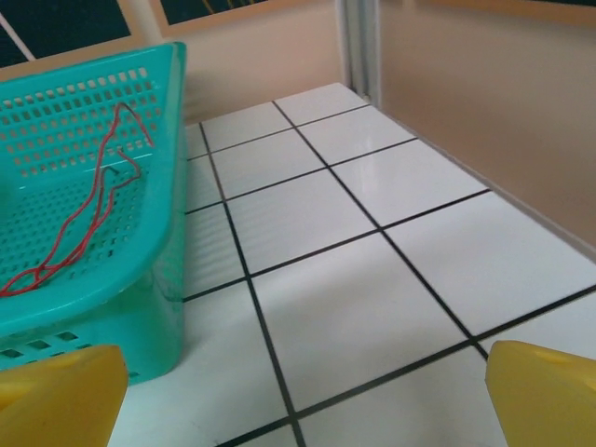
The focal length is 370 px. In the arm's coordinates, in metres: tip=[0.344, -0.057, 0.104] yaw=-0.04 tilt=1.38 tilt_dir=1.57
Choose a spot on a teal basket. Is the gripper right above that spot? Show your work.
Teal basket: pixel (106, 293)
Where the gripper would land: below the picture
Error right in the picture: about -0.060 m
Error up in the picture: about 0.024 m
Picture right, in the arm's axes = (cos(yaw), sin(yaw)) = (cos(-0.04), sin(-0.04)) = (0.999, -0.040)
Picture up, in the arm's axes = (-sin(yaw), cos(yaw)) = (0.040, 0.999)
Move = error right * picture right + error up * picture up = -0.060 * (0.999, -0.040) + 0.024 * (0.040, 0.999) = (-0.059, 0.026) m
Goal = tip + move = (0.344, -0.057) + (-0.059, 0.026) = (0.285, -0.031) m
Length of the move = sqrt((-0.059)^2 + 0.026^2) = 0.064 m
Lined up (within 0.02 m)? 0.064 >= 0.02, so no
